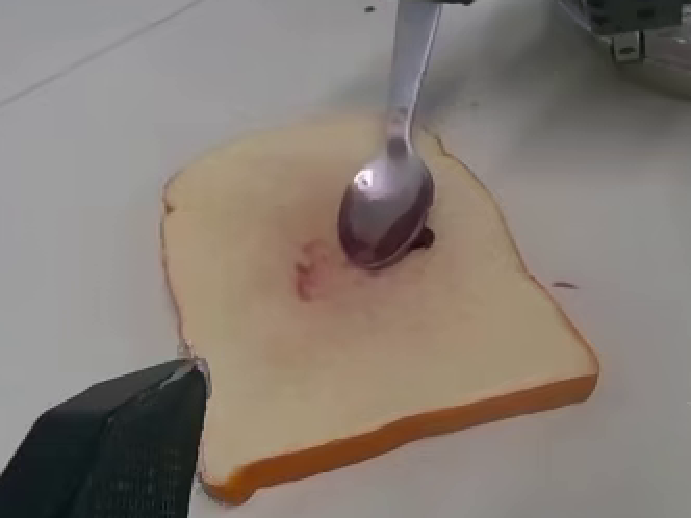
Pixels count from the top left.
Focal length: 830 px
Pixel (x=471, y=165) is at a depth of 12.0 inches.
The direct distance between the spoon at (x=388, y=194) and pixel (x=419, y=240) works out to 0.7 inches.
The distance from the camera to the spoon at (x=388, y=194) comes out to 10.4 inches.
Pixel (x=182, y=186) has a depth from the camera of 11.8 inches.
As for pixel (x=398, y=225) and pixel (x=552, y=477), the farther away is pixel (x=398, y=225).
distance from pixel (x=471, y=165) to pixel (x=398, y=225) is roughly 2.3 inches
